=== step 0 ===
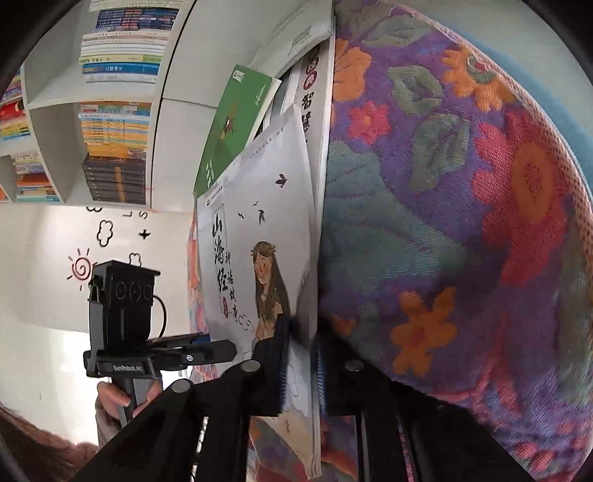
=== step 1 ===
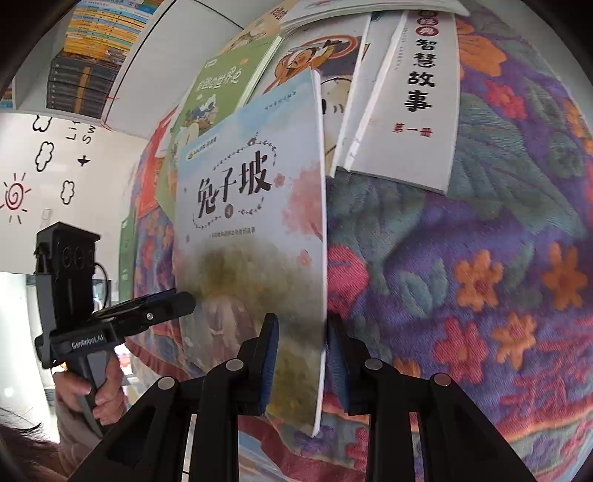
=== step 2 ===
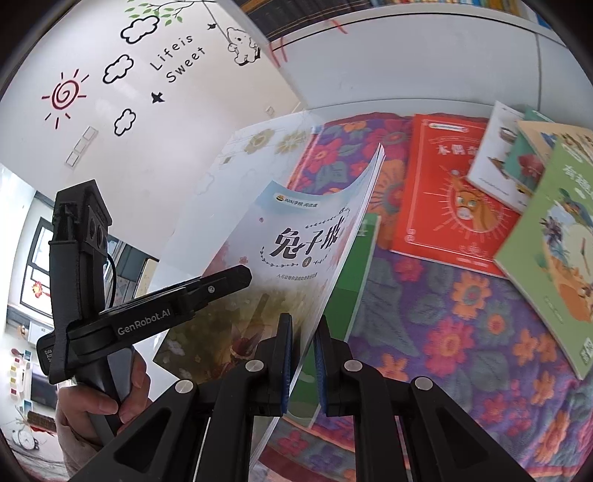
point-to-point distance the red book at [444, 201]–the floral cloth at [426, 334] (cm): 13.5
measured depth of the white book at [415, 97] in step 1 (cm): 9.2
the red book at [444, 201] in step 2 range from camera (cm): 19.4
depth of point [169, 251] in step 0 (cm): 174.8
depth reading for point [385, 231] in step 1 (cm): 10.5
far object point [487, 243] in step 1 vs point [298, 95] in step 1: point [298, 95] in step 1
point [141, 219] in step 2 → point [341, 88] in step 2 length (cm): 131.4
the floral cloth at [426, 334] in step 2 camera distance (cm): 16.5
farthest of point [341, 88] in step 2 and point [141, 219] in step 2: point [141, 219] in step 2
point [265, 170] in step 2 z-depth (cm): 40.8
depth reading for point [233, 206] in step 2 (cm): 41.0
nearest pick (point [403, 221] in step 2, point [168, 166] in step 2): point [403, 221] in step 2
